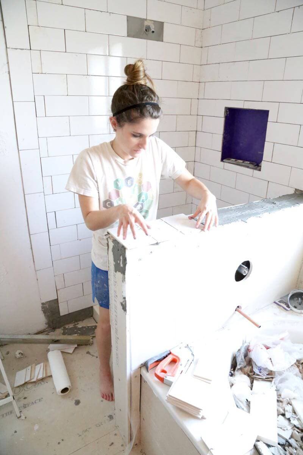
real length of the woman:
1.3 meters
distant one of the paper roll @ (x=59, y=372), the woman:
the paper roll
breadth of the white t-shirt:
0.5 meters
